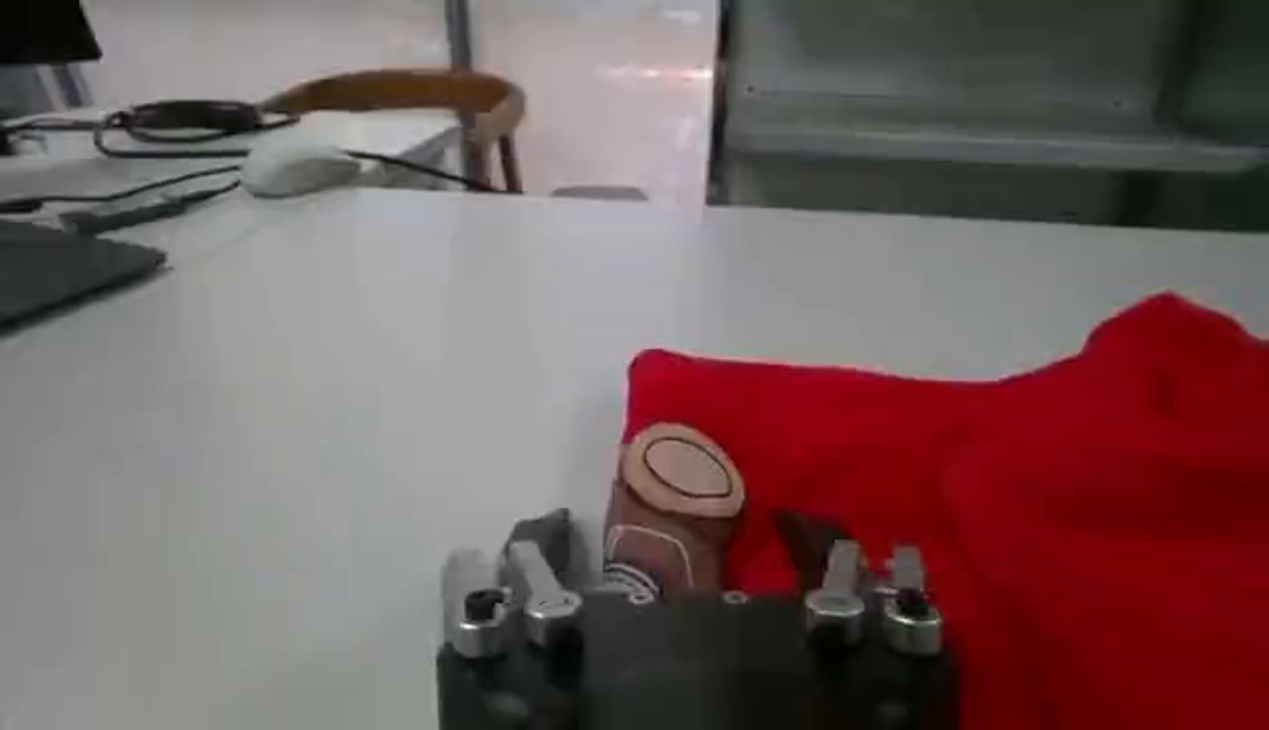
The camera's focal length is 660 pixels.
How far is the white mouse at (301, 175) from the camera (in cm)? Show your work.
True span ≈ 4.4 cm
Opposite edges: (300, 146), (302, 193)
Apparent span = √((302 − 300)² + (193 − 146)²) = 47 px
Depth = focal length × true span ÷ apparent span = 660 × 4.4 ÷ 47 = 61.8 cm
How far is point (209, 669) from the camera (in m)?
0.182
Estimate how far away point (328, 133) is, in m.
0.824
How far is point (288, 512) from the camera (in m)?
0.237
